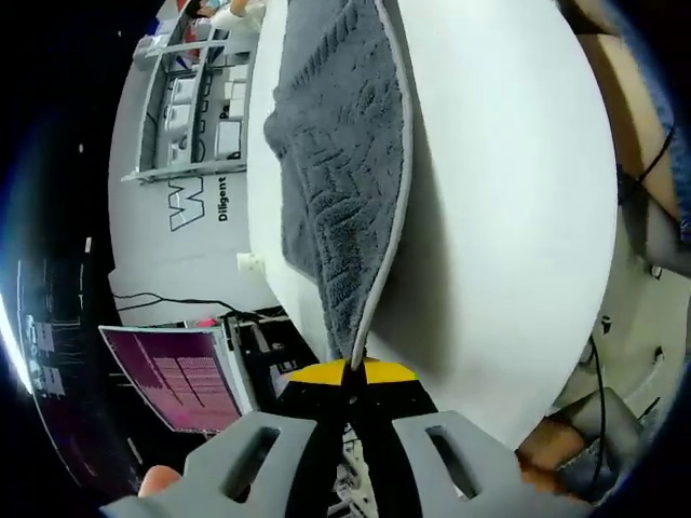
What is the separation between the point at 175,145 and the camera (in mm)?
1543

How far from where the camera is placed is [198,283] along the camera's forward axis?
7.417 ft

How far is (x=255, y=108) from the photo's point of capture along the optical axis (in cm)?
69.6

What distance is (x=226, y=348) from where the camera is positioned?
27.3cm

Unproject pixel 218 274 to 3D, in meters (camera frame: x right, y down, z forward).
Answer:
(-1.548, 0.195, 2.386)

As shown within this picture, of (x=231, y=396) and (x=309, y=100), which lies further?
(x=231, y=396)

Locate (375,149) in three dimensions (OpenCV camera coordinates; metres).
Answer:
(0.017, -0.072, 0.139)

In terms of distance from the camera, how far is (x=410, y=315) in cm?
14.6

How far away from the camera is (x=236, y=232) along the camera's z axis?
8.256ft

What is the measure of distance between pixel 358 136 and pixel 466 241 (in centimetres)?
10.9

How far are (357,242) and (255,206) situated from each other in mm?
733

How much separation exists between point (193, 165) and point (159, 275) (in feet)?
4.579

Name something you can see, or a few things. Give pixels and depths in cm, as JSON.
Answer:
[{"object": "pink-lit monitor", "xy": [178, 378], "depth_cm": 26.7}, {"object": "towel", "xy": [340, 162], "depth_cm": 16.7}]

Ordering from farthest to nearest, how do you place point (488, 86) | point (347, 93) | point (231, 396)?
point (231, 396), point (347, 93), point (488, 86)

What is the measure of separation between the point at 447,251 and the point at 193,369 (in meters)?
0.388

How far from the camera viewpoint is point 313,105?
0.697 feet

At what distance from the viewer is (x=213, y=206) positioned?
231.5 cm

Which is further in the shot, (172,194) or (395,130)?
(172,194)
